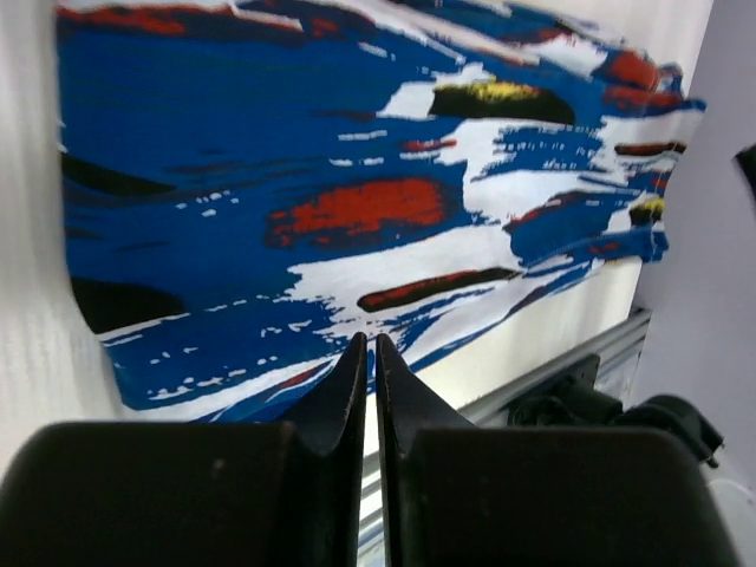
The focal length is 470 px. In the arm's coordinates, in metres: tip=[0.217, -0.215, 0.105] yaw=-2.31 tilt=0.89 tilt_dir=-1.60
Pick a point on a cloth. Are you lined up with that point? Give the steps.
Cloth: at (298, 174)
Where the gripper would land if lowered vertically: (255, 286)
Error right in the picture ≈ 0.023 m
Error up in the picture ≈ 0.046 m
Picture right, in the arm's axes = (cos(yaw), sin(yaw)) = (cos(-2.31), sin(-2.31)) = (-0.674, -0.739)
Picture up, in the arm's axes = (-sin(yaw), cos(yaw)) = (0.739, -0.674)
Move = error right * picture right + error up * picture up = 0.023 * (-0.674, -0.739) + 0.046 * (0.739, -0.674) = (0.018, -0.048) m
Target = tip + move = (0.217, -0.215) + (0.018, -0.048) = (0.235, -0.263) m
Length of the move = sqrt(0.018^2 + (-0.048)^2) = 0.051 m
Lined up (within 0.02 m)? 0.051 >= 0.02, so no
